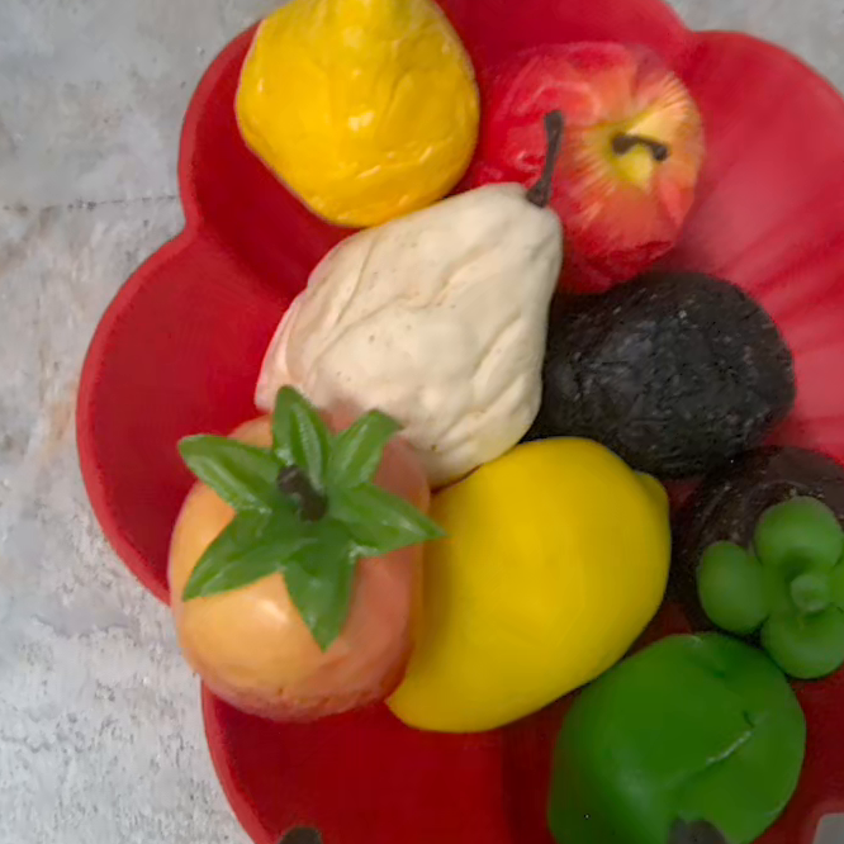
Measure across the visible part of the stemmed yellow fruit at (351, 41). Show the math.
Actual span ≈ 4.9 cm
Edge pixels: (241, 77), (441, 12)
Span in pixels = √((441 - 241)² + (77 - 12)²) = 210 px
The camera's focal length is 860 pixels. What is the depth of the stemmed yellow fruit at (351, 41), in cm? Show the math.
Distance = focal length · actual span / span in pixels = 860 · 4.9 / 210 = 20.1 cm
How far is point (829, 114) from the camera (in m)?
0.273
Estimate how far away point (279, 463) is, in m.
0.158
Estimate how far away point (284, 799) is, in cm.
18.6
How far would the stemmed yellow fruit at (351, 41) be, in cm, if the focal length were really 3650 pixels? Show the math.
Distance = focal length · actual span / span in pixels = 3650 · 4.9 / 210 = 85.2 cm
